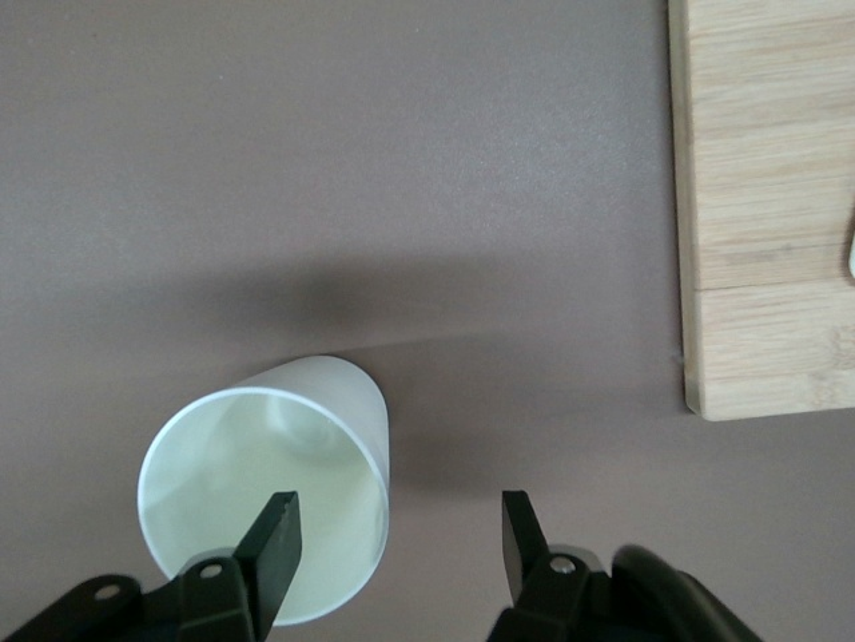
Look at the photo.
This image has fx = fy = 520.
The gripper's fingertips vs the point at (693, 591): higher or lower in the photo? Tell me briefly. In the photo, the gripper's fingertips appear higher than the point at (693, 591).
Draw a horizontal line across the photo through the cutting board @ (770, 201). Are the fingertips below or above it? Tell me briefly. The fingertips appear below the cutting board @ (770, 201) in the photo.
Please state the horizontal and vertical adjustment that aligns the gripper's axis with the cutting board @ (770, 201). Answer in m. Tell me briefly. It's 0.140m right and 0.102m up.
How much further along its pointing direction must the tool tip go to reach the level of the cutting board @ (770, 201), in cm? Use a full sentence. The axial distance from the jaws to the cutting board @ (770, 201) is 4.1cm.
